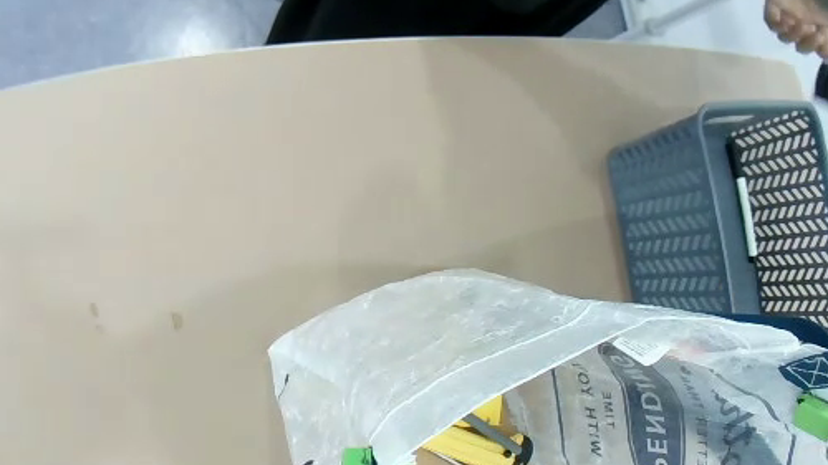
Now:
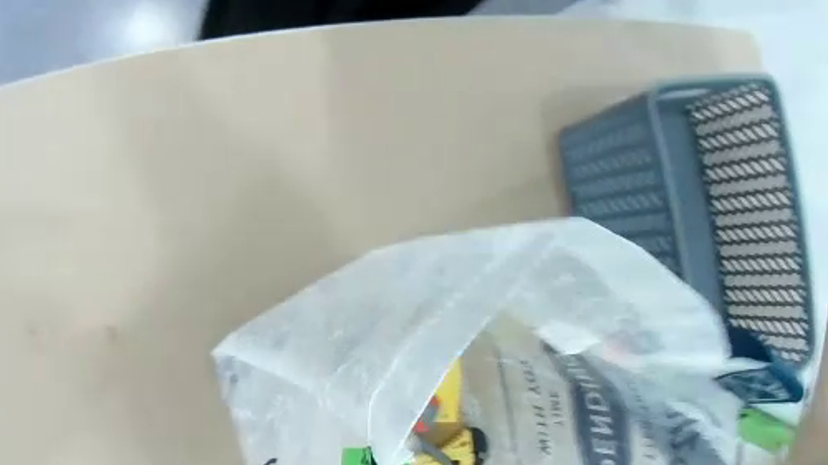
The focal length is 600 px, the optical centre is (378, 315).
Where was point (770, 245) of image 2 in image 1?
[809, 269]
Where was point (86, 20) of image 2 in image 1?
[139, 28]
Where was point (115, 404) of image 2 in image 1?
[167, 397]
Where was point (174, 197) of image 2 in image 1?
[237, 199]
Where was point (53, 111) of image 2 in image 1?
[121, 108]
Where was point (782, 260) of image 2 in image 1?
[819, 284]
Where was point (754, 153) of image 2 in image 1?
[795, 180]
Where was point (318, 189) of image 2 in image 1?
[377, 198]
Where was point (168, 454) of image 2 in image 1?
[217, 449]
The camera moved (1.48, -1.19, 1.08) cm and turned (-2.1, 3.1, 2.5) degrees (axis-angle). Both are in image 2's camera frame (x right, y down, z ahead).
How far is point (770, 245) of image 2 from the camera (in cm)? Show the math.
Same point in image 1: (809, 269)
Lens distortion: too large to triangulate
Depth: about 47.6 cm
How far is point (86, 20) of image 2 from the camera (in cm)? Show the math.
Same point in image 1: (139, 28)
Lens distortion: too large to triangulate
Depth: about 111.7 cm
